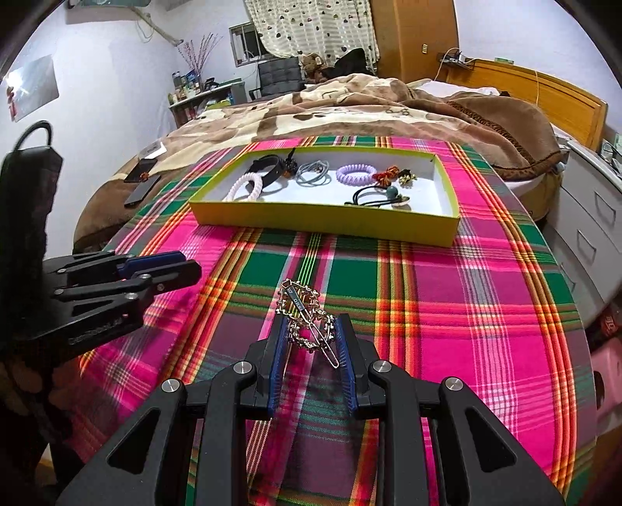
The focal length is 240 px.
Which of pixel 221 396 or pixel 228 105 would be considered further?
pixel 228 105

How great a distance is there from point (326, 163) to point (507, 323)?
0.960ft

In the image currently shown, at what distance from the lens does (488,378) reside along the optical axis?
108 millimetres

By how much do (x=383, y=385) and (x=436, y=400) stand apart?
1.9cm

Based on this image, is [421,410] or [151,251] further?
[151,251]

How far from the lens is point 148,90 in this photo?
4.684ft

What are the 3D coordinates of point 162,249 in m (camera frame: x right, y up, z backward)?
(-0.176, 0.014, -0.247)

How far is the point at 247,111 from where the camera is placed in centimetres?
117.5

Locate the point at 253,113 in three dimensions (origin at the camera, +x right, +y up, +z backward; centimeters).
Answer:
(-27.8, 74.0, -101.0)

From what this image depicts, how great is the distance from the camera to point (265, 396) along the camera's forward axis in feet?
0.216

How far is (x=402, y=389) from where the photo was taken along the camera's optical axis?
63 millimetres

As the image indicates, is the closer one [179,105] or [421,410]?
[421,410]

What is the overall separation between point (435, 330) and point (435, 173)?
8.59 inches

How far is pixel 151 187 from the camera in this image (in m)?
0.583

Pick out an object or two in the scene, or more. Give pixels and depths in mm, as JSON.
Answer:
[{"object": "gold beaded hair clip", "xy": [307, 317], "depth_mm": 128}, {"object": "plaid cloth", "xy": [427, 311], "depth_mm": 152}]

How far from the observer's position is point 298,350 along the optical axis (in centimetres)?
14.7

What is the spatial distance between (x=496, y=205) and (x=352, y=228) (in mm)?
200

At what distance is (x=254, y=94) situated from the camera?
81.28 inches
